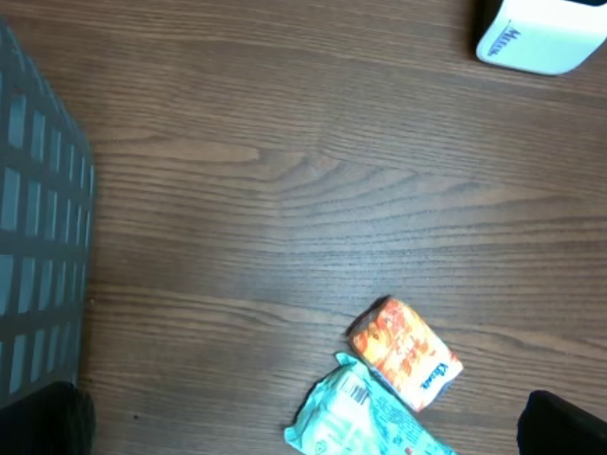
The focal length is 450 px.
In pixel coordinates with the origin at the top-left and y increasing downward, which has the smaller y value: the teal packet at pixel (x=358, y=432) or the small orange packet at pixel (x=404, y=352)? the small orange packet
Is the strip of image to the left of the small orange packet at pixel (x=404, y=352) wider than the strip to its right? yes
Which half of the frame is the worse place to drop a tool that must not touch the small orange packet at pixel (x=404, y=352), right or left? right
